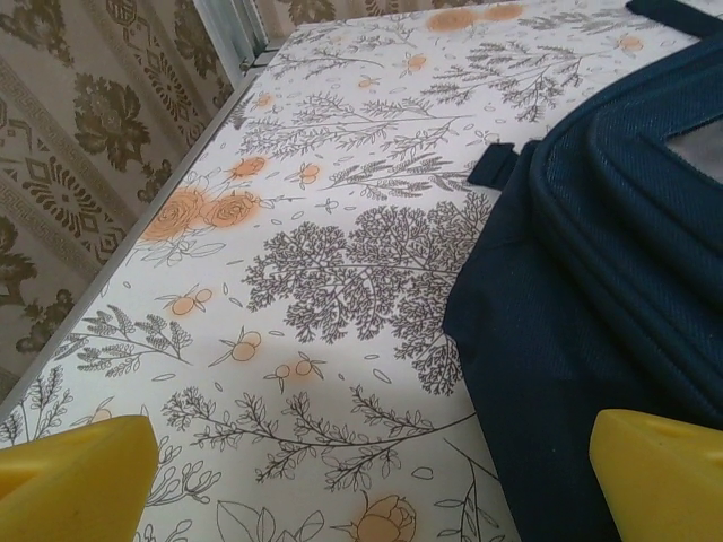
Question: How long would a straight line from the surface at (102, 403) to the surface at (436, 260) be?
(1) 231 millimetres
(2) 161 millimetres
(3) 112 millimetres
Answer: 2

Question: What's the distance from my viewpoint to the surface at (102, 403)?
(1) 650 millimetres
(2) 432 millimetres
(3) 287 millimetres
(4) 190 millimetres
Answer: 4

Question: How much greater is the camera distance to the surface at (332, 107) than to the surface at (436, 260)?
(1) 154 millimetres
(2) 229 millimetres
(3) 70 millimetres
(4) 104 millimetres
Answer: 4

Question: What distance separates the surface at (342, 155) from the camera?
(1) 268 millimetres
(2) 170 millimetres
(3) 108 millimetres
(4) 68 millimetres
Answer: 1

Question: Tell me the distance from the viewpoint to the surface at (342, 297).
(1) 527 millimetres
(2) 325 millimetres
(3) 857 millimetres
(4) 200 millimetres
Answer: 4

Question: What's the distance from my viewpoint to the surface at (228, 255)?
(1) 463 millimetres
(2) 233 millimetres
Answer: 2

